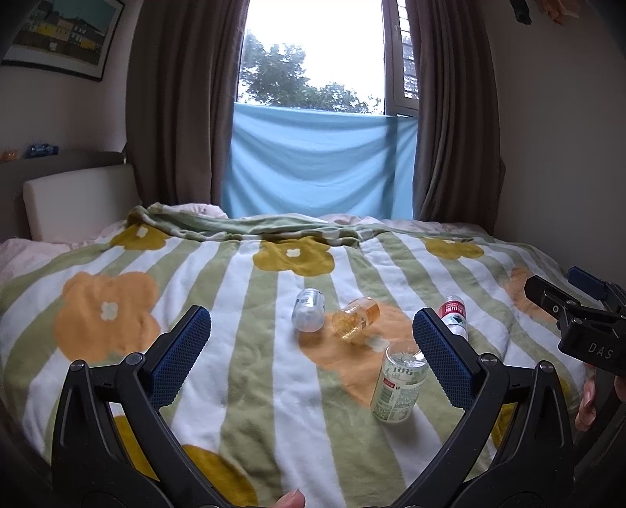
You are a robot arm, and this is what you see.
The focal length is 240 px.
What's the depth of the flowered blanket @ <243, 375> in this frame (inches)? About 12.4 in.
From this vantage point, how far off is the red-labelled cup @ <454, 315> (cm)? It's roughly 37.5 cm from the lens.
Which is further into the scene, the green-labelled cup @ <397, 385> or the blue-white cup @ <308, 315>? That's the blue-white cup.
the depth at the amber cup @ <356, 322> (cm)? It's about 40.4 cm away.
